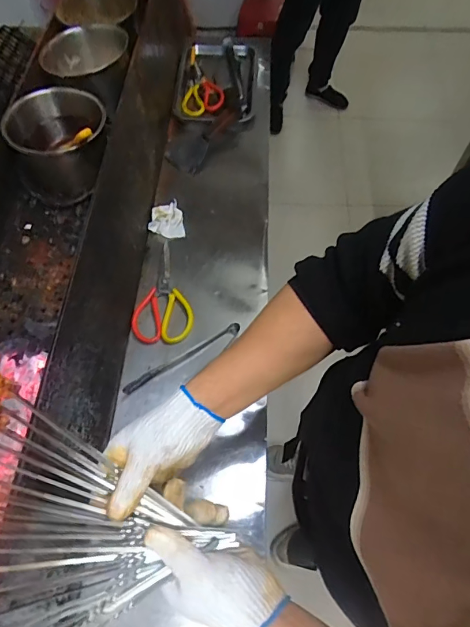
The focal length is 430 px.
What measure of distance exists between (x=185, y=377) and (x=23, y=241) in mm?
349

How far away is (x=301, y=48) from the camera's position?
2.005 meters

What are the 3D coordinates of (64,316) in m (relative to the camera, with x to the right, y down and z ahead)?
(-0.212, 0.003, 0.532)

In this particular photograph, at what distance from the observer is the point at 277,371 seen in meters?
0.450

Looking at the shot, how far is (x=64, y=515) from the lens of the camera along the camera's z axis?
1.388ft

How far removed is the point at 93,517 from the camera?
425 mm

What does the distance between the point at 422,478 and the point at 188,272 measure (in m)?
0.654

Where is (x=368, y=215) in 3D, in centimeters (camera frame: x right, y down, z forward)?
(51.7, -38.0, 165.6)

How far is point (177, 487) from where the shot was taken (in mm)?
440

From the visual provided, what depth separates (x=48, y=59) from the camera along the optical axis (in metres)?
0.772

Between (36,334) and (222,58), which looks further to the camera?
(222,58)

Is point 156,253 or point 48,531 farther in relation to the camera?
point 156,253

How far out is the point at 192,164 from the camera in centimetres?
96.1

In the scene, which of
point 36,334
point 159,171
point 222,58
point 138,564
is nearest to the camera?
point 138,564

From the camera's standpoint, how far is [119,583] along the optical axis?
0.403m

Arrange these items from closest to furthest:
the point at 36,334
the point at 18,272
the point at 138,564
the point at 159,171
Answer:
the point at 138,564 → the point at 36,334 → the point at 18,272 → the point at 159,171

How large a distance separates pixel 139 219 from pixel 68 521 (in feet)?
1.844

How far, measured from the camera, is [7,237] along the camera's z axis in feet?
2.209

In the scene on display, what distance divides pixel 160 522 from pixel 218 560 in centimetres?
7.4

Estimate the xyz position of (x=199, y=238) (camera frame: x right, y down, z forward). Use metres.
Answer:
(-0.074, -0.156, 0.890)

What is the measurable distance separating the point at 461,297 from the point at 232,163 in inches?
27.63

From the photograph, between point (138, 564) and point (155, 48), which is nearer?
point (138, 564)

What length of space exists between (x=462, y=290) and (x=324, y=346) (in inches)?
5.55
